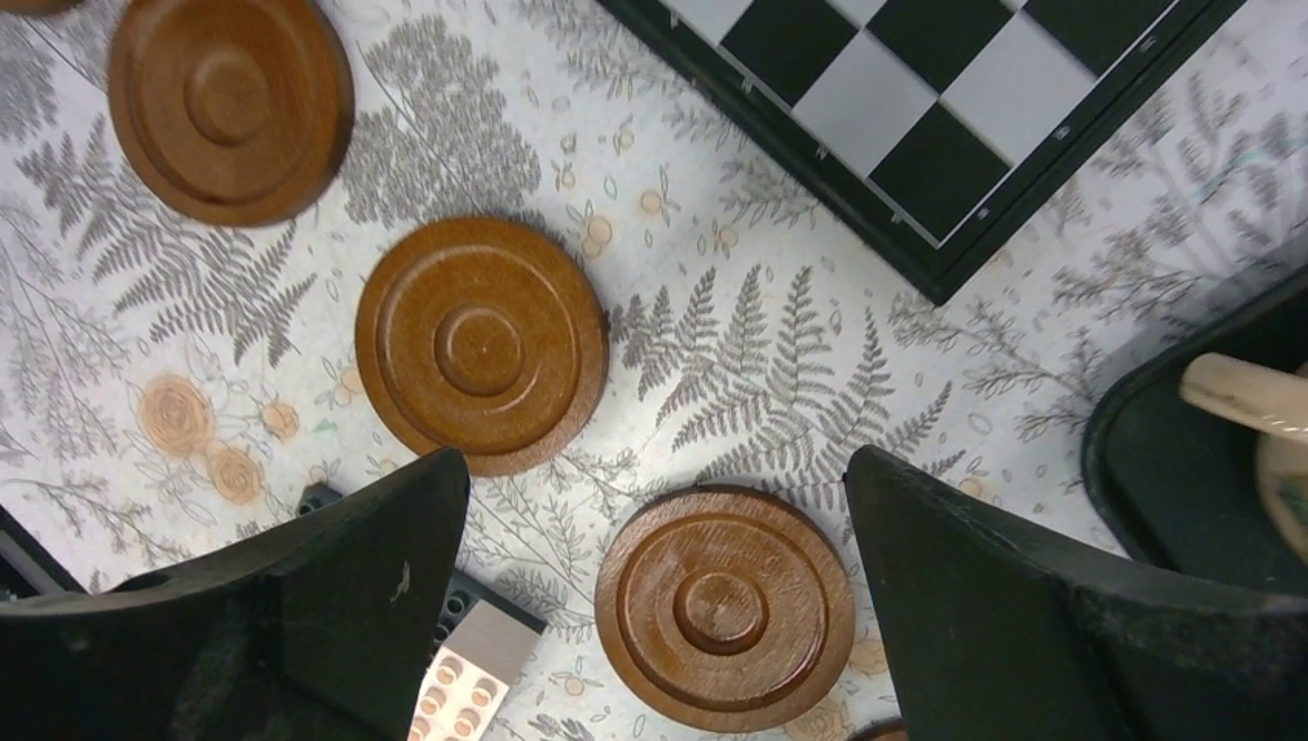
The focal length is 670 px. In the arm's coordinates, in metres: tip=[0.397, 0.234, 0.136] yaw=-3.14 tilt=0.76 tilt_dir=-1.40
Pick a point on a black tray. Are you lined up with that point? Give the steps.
Black tray: pixel (1165, 454)
Where the gripper would land if it went straight down: (709, 381)
Gap right in the picture: about 0.173 m
Gap up in the picture: about -0.023 m
Picture right, in the arm's axes = (cos(yaw), sin(yaw)) = (cos(-3.14), sin(-3.14)) = (-1.000, -0.002)
Picture up, in the arm's axes = (-sin(yaw), cos(yaw)) = (0.002, -1.000)
Move = gap right * picture right + gap up * picture up = 0.173 * (-1.000, -0.002) + (-0.023) * (0.002, -1.000) = (-0.173, 0.023) m
Goal = tip + move = (0.397, 0.234) + (-0.173, 0.023) = (0.224, 0.257) m
Distance to move = sqrt((-0.173)^2 + 0.023^2) = 0.175 m
Lined up (within 0.02 m)? 0.175 >= 0.02, so no
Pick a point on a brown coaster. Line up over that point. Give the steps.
Brown coaster: pixel (724, 598)
Where the gripper would land if it went straight down: (709, 381)
Gap right in the picture: about 0.007 m
Gap up in the picture: about -0.091 m
Picture right, in the arm's axes = (cos(yaw), sin(yaw)) = (cos(-3.14), sin(-3.14)) = (-1.000, -0.002)
Picture up, in the arm's axes = (-sin(yaw), cos(yaw)) = (0.002, -1.000)
Move = gap right * picture right + gap up * picture up = 0.007 * (-1.000, -0.002) + (-0.091) * (0.002, -1.000) = (-0.007, 0.091) m
Goal = tip + move = (0.397, 0.234) + (-0.007, 0.091) = (0.390, 0.325) m
Distance to move = sqrt((-0.007)^2 + 0.091^2) = 0.091 m
Lined up to begin with (within 0.02 m)? 0.091 >= 0.02, so no
